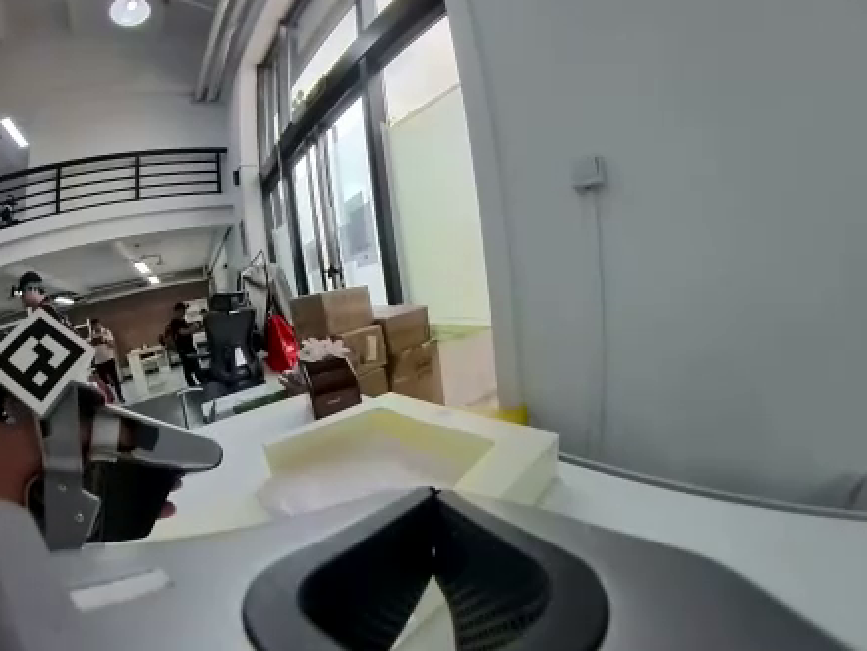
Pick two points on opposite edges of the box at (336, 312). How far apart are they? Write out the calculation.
Actual size ≈ 31.9 cm
Opposite edges: (293, 321), (371, 305)
Size in pixels = √((371 - 293)² + (321 - 305)²) = 80 px
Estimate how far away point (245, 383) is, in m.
2.42
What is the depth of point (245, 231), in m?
3.21
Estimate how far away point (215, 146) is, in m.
3.44
